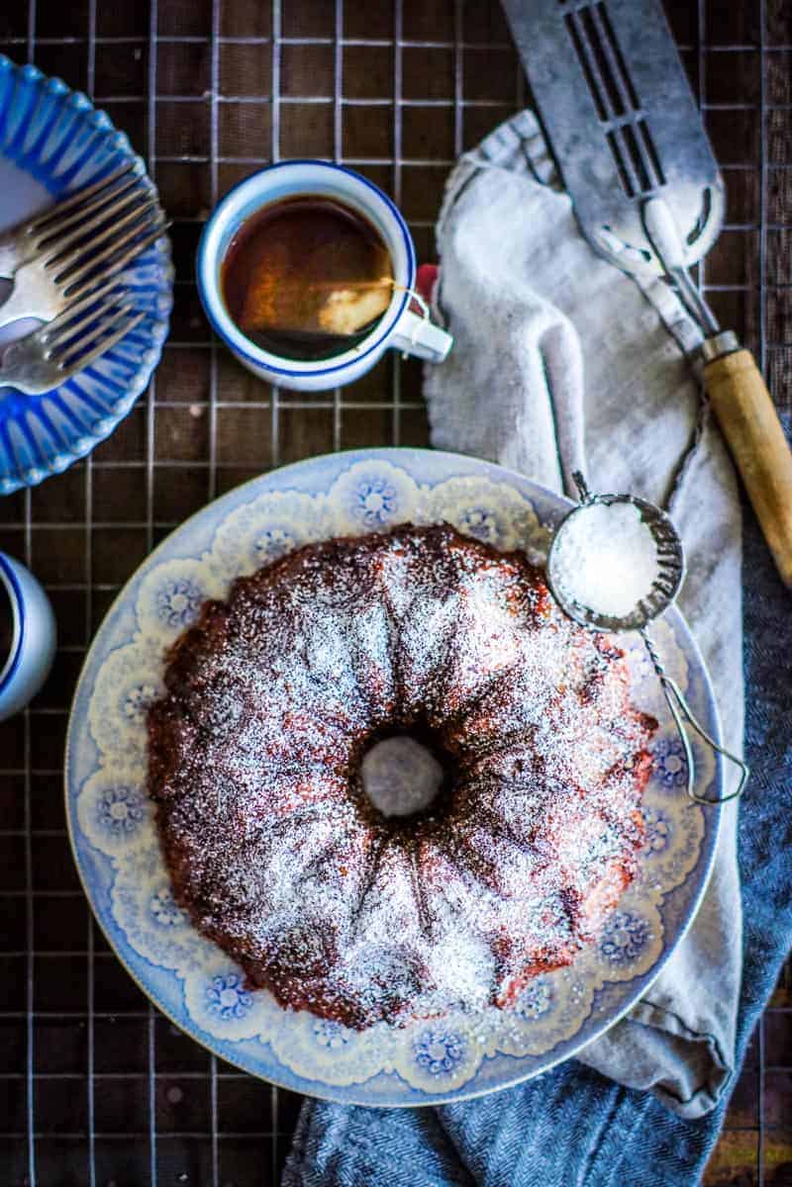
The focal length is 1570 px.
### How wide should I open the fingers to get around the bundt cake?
around 0.213 m

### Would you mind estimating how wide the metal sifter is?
around 0.053 m

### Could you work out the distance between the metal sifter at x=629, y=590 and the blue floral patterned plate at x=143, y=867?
around 0.243 m

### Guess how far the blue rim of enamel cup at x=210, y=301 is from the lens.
around 0.672 m

